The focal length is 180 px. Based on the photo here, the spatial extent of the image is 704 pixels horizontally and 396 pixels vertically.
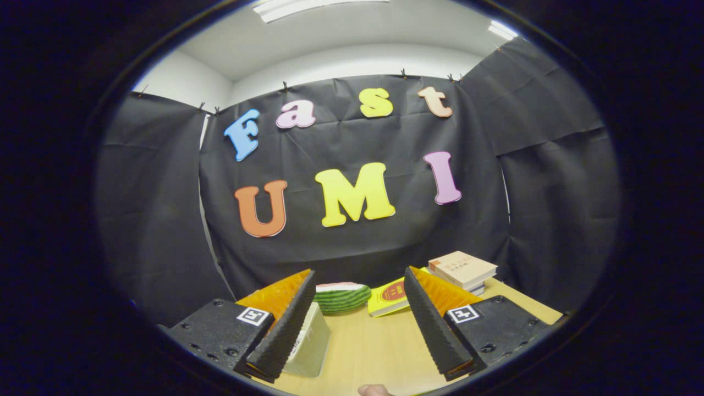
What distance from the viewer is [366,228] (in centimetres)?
76.1

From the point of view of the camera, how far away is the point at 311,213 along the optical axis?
2.499 feet

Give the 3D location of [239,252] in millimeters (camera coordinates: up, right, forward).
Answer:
(-311, -615, 738)

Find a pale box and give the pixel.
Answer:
[309, 344]

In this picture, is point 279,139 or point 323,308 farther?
point 279,139

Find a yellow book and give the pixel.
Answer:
[388,297]

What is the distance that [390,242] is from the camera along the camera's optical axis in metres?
0.75

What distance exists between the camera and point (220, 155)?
764mm

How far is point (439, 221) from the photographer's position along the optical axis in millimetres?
778

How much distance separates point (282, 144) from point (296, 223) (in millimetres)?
442

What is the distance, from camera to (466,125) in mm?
789

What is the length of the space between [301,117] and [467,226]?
1073 mm

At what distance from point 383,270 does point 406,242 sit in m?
0.19

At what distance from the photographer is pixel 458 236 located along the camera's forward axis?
0.78 metres

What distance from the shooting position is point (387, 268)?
761 millimetres

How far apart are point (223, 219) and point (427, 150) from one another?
1130mm

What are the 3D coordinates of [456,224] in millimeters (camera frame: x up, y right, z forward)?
(-137, 500, 783)

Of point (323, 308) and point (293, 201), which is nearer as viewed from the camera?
point (323, 308)

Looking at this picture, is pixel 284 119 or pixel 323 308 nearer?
pixel 323 308

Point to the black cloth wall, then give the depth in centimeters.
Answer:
(357, 241), 75.7 centimeters

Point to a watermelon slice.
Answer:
(342, 297)
